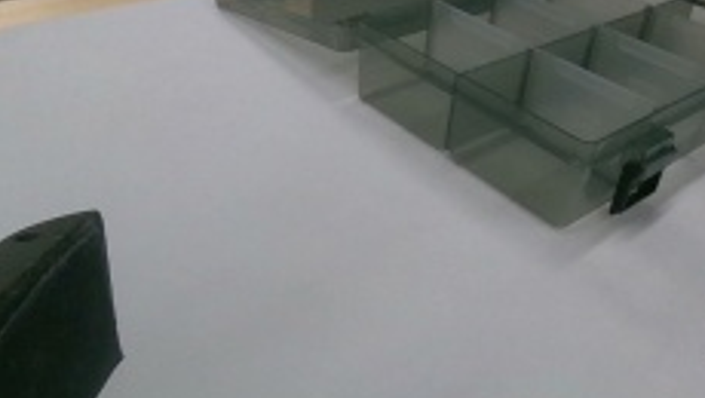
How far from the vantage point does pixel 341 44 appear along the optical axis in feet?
1.102

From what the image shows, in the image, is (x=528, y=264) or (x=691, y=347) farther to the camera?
(x=528, y=264)

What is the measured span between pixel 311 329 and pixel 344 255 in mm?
36

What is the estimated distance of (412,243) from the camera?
0.818 ft

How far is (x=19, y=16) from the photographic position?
0.436 m

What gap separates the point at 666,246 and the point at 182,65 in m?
0.245

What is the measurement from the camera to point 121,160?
0.278m

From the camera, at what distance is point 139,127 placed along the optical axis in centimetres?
29.8

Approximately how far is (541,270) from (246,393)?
0.114 meters

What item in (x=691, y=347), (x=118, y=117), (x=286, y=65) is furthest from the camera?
(x=286, y=65)

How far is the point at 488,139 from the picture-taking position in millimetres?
272

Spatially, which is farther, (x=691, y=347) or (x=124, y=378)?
(x=691, y=347)

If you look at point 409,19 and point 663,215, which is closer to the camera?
point 663,215

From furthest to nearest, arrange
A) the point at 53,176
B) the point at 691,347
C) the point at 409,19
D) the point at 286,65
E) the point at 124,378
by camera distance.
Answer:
the point at 286,65 → the point at 409,19 → the point at 53,176 → the point at 691,347 → the point at 124,378

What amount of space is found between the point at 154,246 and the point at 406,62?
13.0 cm

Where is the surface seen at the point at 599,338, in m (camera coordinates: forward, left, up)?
(0.218, -0.081, -0.046)

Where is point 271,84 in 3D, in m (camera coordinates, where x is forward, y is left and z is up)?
(0.337, 0.041, 0.058)

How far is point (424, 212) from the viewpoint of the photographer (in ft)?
0.866

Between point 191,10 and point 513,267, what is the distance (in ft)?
0.869

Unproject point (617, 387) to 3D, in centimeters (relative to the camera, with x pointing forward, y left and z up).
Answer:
(20.3, -8.1, -5.7)

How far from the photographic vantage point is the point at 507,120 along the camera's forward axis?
0.253 metres

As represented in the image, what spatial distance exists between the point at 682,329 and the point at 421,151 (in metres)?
0.127

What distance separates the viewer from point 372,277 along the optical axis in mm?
234
